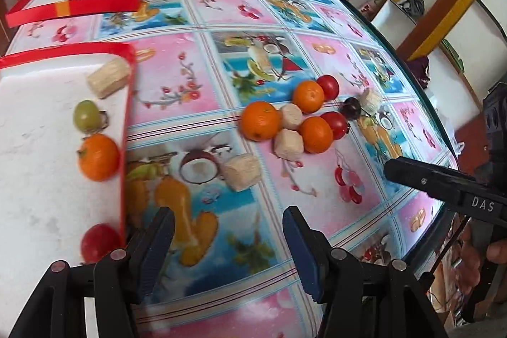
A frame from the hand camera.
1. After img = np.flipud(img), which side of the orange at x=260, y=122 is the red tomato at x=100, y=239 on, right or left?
left
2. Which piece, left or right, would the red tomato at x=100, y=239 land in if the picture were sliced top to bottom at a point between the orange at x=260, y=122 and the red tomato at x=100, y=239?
left
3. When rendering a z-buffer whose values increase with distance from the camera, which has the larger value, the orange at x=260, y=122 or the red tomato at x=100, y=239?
the orange
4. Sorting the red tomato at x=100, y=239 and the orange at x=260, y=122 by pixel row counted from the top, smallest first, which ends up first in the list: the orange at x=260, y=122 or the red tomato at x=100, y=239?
the orange
